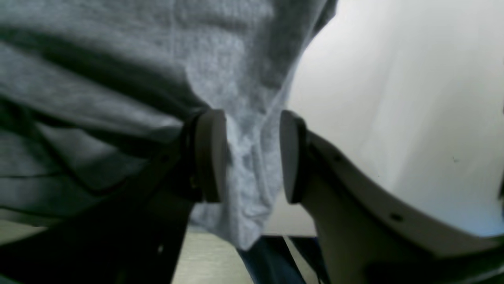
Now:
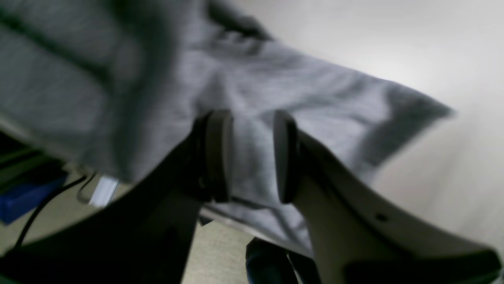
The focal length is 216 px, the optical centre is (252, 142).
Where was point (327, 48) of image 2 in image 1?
out of view
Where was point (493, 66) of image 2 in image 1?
out of view
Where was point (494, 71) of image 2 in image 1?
out of view
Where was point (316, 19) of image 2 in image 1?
out of view
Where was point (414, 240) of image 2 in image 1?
on the gripper
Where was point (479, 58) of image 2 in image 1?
out of view
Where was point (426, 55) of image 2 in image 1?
out of view
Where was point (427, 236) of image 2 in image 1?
on the gripper
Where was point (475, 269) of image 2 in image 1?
on the gripper
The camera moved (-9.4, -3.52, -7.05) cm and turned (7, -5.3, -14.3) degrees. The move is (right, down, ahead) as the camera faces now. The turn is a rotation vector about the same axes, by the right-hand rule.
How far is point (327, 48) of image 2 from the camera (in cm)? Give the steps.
In image 1: out of view, so can't triangulate
Depth by eye ≈ 22.2 cm
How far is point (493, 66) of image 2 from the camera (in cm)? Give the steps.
In image 1: out of view, so can't triangulate
Depth by eye ≈ 28.1 cm
